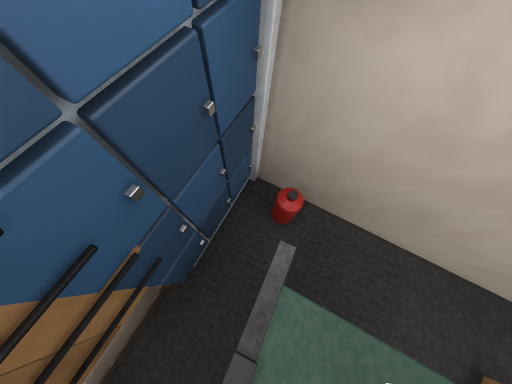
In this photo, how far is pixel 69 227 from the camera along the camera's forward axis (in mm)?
448

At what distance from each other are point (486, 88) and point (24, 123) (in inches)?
53.33

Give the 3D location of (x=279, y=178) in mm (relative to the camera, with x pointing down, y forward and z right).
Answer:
(-146, 2050, 254)

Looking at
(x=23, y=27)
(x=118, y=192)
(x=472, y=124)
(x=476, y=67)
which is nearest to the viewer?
(x=23, y=27)

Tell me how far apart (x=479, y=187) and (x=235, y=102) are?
1.425 metres

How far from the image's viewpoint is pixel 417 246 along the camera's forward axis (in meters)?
1.857

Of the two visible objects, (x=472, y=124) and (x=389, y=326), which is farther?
(x=389, y=326)

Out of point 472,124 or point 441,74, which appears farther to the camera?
point 472,124

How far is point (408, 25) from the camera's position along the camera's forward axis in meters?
0.690

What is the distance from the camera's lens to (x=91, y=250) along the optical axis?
502mm

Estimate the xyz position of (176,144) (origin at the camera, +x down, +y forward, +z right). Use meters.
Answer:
(-0.167, 0.667, -0.280)

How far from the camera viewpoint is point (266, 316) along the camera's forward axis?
96.8 cm

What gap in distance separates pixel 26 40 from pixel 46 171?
0.686ft

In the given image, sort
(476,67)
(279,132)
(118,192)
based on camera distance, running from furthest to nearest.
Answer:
(279,132) > (476,67) > (118,192)

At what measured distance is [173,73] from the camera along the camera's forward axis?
51.6 cm

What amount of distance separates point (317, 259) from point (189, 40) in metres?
1.950

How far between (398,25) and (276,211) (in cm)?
140.9

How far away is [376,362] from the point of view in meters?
0.930

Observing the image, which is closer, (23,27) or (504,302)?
(23,27)

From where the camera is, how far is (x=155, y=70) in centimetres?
46.4

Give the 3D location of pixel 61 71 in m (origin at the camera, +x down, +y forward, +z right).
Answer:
(-0.198, 0.312, -0.320)

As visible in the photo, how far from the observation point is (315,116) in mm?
1194

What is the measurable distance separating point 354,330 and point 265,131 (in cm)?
139.5
